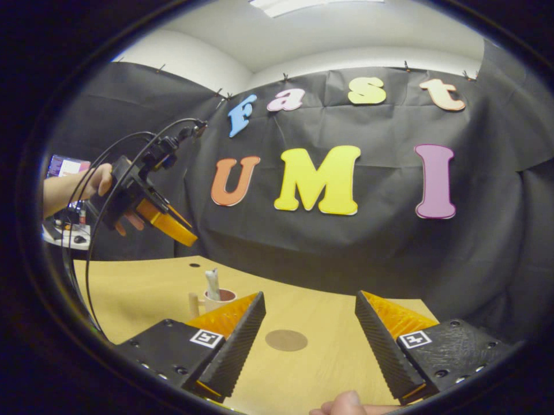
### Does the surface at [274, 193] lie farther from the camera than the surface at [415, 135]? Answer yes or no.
Yes

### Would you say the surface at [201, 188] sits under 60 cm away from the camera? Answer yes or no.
No

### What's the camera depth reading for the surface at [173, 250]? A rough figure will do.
Estimated at 119 cm.

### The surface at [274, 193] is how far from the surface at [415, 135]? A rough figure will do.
It's about 68 cm.

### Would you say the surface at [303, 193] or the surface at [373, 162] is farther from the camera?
The surface at [303, 193] is the more distant one.

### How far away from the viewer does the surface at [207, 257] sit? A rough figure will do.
Roughly 103 cm.

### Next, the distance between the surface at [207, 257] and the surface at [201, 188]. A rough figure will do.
The distance is about 50 cm.

